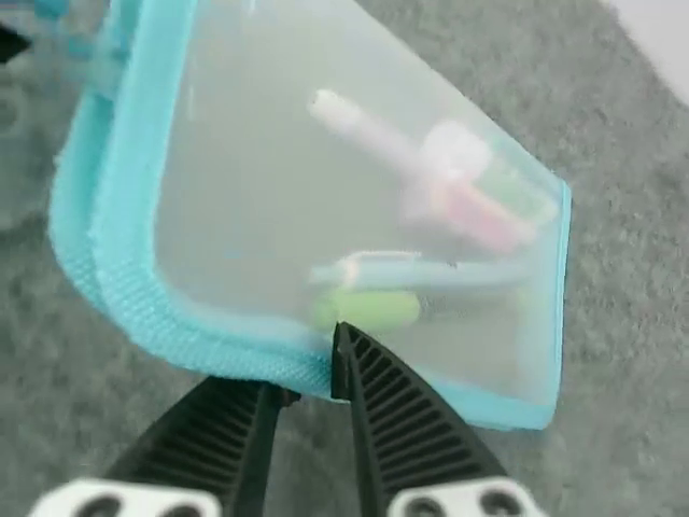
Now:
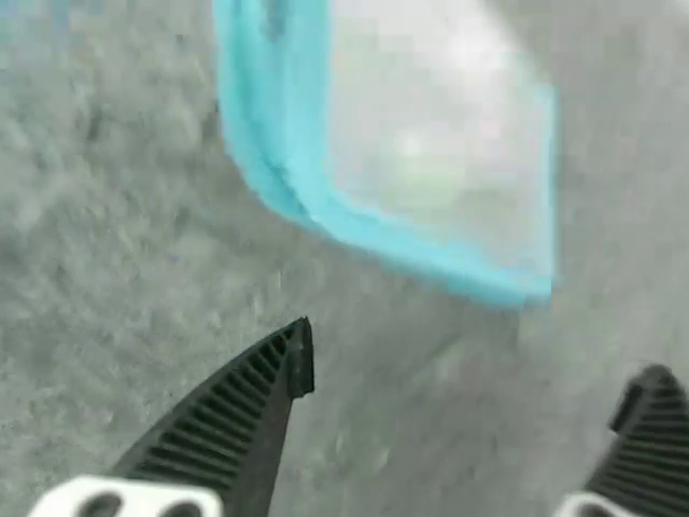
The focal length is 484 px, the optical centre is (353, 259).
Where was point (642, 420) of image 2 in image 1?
on the gripper
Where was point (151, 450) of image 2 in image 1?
on the gripper
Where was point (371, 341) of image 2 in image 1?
hidden
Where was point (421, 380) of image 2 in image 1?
hidden
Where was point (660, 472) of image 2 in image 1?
on the gripper
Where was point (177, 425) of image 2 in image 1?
on the gripper
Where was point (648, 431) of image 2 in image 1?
on the gripper
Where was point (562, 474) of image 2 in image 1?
out of view
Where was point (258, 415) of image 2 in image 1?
on the gripper
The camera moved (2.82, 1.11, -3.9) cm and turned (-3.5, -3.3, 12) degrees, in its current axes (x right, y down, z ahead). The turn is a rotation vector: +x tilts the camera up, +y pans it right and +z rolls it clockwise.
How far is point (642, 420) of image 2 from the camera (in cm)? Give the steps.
Match in image 1: it moves with the camera, so can't triangulate
Depth by eye ≈ 9.2 cm
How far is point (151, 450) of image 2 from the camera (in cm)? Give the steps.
Match in image 1: it moves with the camera, so can't triangulate
Depth by eye ≈ 8.3 cm
